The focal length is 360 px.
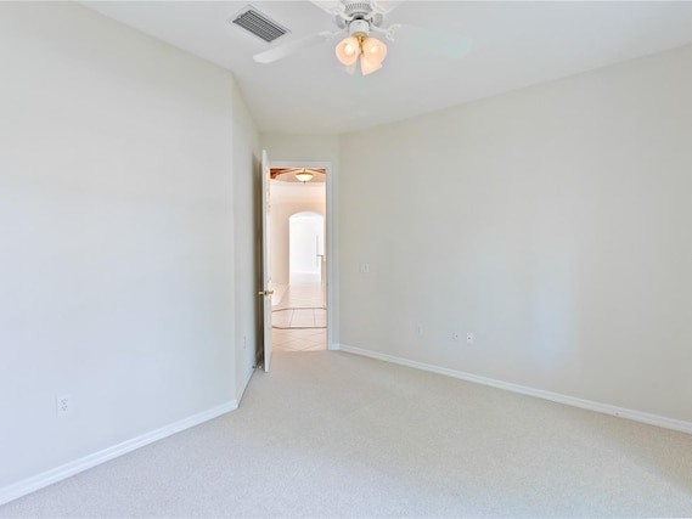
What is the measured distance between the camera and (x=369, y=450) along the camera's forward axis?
2.31 m

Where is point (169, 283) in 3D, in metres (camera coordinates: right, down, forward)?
(-1.22, 0.17, 2.51)

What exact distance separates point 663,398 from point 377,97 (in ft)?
10.7

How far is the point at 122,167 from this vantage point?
226 centimetres

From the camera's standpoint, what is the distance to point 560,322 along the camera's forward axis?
298 centimetres

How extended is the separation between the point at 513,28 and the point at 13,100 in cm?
282

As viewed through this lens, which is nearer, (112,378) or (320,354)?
(112,378)

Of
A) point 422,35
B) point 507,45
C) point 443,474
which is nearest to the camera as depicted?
point 422,35

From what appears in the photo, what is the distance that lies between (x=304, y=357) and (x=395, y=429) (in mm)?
1835

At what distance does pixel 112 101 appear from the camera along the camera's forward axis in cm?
220

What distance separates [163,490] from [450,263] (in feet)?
9.52

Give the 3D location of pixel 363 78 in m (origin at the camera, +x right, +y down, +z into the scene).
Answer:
(0.11, -1.13, 2.24)

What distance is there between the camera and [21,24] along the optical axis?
1.85 m

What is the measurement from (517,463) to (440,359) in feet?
5.23

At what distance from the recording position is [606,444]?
92.5 inches

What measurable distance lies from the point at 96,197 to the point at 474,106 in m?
3.15

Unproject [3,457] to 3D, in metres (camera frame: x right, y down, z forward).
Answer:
(-1.74, 1.01, 1.85)

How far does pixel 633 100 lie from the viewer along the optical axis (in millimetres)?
2611

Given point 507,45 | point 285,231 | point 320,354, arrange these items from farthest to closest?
point 285,231, point 320,354, point 507,45

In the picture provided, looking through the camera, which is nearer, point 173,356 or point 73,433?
point 73,433

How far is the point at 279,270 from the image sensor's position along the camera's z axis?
36.4ft

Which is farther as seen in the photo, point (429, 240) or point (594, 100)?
point (429, 240)

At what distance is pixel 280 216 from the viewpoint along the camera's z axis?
1093 cm
